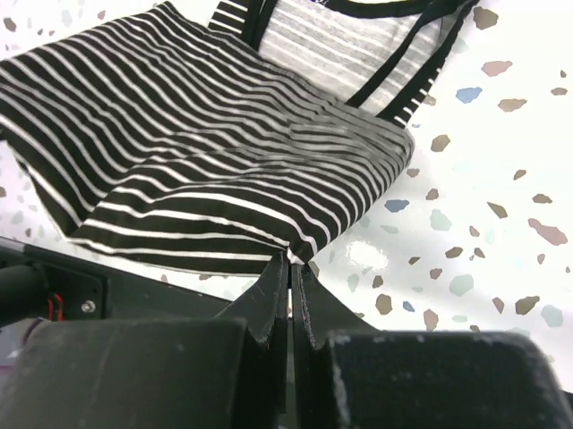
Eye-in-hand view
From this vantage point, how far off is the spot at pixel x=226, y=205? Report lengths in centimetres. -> About 15.6 cm.
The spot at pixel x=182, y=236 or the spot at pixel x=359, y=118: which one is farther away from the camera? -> The spot at pixel x=359, y=118.
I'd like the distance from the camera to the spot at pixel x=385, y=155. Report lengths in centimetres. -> About 25.7 cm.
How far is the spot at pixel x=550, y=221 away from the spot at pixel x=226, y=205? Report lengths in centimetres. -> About 25.3 cm.
